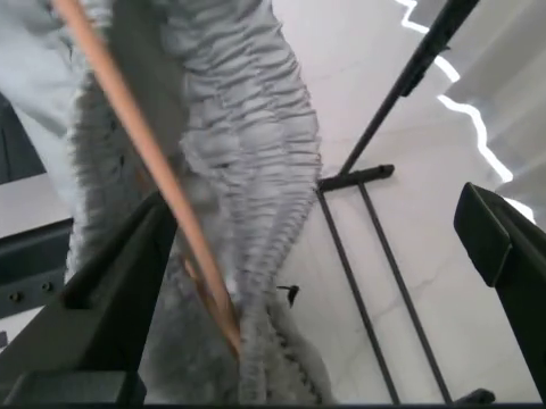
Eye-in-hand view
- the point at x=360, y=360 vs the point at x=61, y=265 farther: the point at x=360, y=360
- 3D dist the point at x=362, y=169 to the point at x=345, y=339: 53.4cm
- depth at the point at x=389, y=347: 100.1cm
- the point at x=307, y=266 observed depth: 105.6cm
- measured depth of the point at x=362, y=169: 120.1cm
